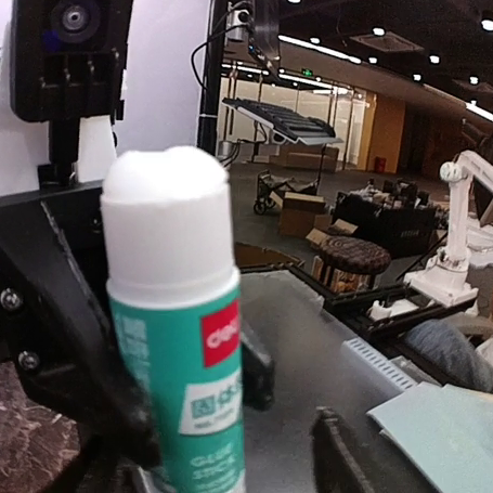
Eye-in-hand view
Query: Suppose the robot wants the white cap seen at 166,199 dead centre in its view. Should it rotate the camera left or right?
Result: Left.
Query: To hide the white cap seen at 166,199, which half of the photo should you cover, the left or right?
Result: Left.
